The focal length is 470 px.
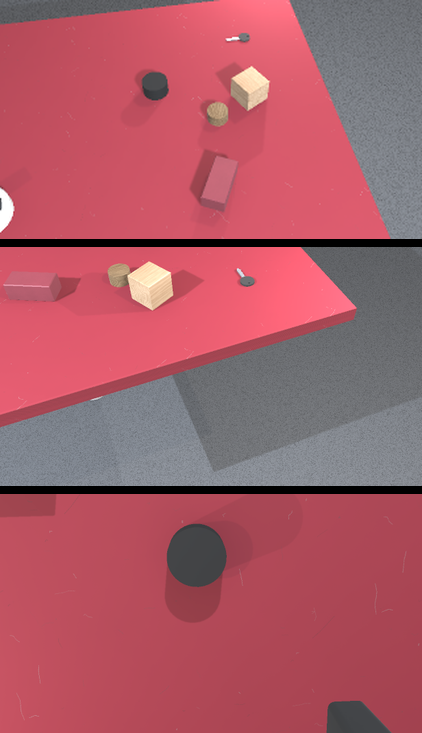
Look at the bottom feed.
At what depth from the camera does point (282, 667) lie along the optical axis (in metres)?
0.456

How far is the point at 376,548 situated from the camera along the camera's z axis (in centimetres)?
42.6

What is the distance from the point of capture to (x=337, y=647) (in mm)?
452

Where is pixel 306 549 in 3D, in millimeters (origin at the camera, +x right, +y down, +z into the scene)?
(86, -57, 424)

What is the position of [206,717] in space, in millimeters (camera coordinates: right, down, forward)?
(-5, 105, 469)

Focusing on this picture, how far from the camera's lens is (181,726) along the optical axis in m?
0.471

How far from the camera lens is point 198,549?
392 mm

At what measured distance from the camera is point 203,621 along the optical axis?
440 mm

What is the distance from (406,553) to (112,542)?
0.264 meters

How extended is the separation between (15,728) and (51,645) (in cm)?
9.9

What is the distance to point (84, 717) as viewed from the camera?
46.4cm

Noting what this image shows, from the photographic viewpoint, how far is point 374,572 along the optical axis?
432 millimetres

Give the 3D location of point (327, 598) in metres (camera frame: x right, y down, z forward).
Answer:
(0.108, -0.015, 0.437)

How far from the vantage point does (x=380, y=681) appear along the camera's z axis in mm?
464
